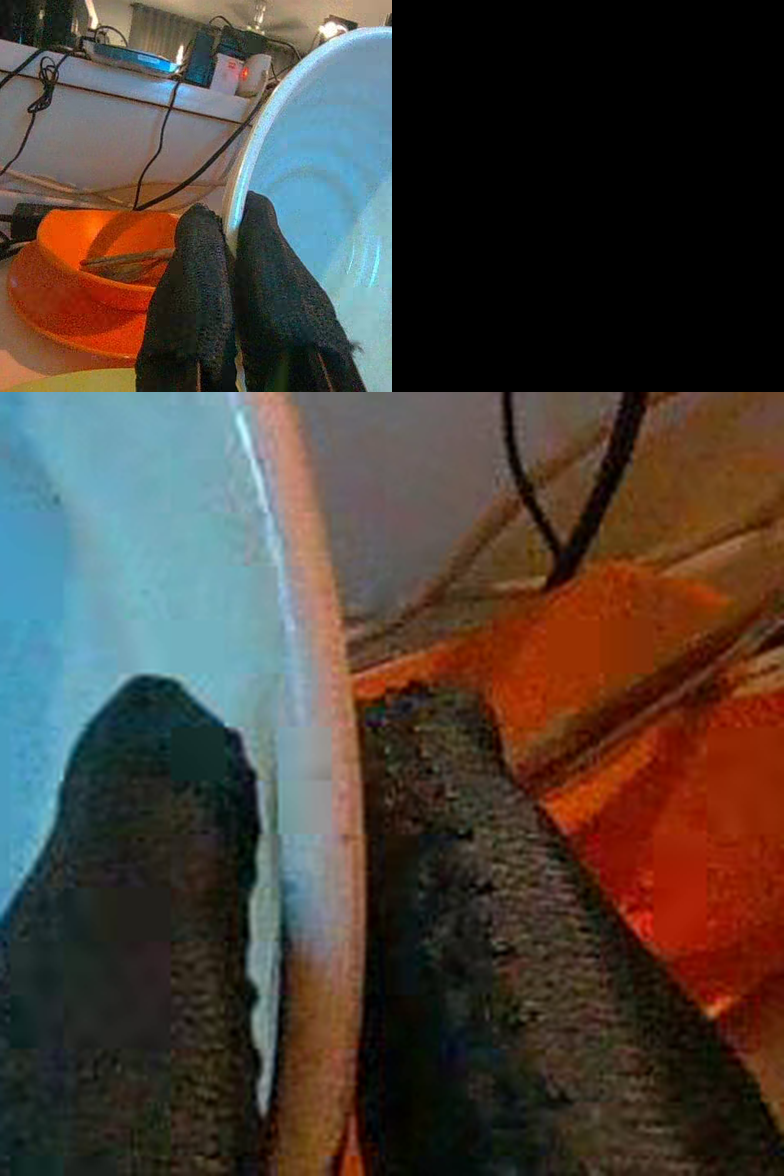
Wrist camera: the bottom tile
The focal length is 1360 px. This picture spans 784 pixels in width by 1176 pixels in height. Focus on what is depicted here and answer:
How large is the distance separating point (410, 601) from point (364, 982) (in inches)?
17.11

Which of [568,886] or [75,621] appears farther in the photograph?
[75,621]

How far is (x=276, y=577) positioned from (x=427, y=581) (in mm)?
430

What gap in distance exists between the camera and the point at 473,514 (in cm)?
47.2

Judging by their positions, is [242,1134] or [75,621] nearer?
[242,1134]

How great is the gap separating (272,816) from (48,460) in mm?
54

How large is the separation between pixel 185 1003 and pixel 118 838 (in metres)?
0.013

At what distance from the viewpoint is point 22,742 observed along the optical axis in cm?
12.6

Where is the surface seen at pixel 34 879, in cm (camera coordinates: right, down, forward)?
(-2.0, 0.5, 7.4)

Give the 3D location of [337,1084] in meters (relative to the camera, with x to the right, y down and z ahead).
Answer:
(-0.003, 0.016, 0.073)

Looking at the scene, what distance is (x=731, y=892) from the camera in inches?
12.44

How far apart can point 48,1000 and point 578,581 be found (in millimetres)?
348

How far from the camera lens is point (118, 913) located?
6.8cm

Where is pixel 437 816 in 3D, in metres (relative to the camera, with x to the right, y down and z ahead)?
(0.002, 0.002, 0.076)

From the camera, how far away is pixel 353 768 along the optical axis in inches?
2.81

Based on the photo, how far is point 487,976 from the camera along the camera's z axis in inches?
2.66

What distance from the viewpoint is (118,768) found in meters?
0.079

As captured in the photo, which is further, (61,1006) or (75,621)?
(75,621)

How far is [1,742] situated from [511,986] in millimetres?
75

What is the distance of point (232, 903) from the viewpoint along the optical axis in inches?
2.82

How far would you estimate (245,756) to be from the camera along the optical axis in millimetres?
82
